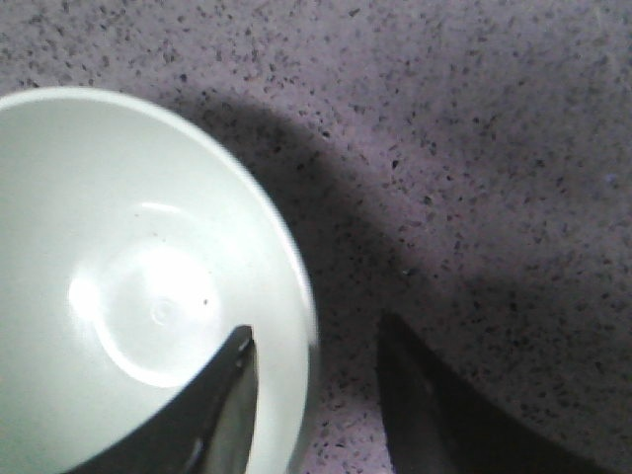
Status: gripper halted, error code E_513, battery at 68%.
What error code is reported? The reported error code is E_513.
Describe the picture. A pale, smooth bowl sits at the left on a speckled grey-purple surface, with a dark gripper finger and shadows near the bottom.
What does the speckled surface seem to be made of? Stone or a stone-like material
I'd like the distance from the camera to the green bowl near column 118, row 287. About 7.0 inches.
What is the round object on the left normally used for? It is normally used for holding or serving food.
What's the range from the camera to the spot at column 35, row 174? About 6.0 inches.
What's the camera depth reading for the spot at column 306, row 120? About 6.7 inches.
